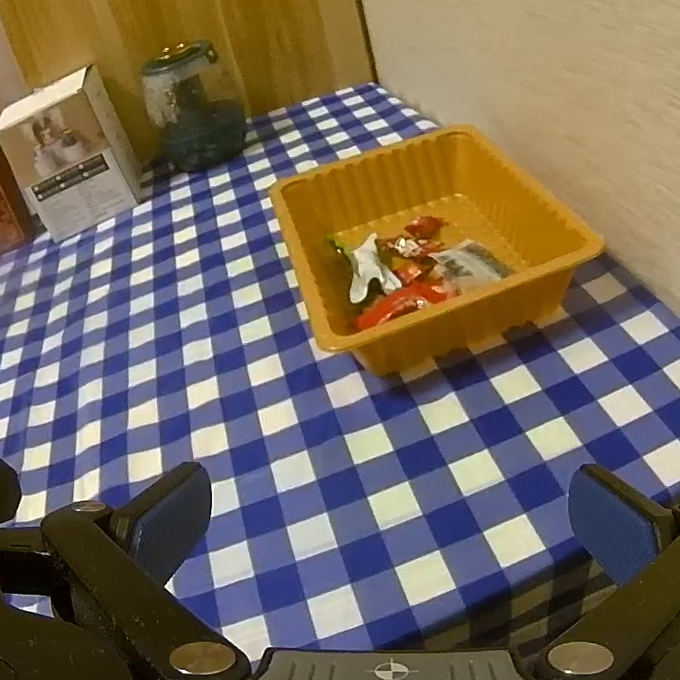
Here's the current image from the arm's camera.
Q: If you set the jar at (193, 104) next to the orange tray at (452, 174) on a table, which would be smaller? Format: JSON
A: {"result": "jar"}
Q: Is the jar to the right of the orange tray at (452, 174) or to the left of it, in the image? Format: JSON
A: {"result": "left"}
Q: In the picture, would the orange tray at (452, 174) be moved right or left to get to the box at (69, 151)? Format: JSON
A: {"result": "left"}
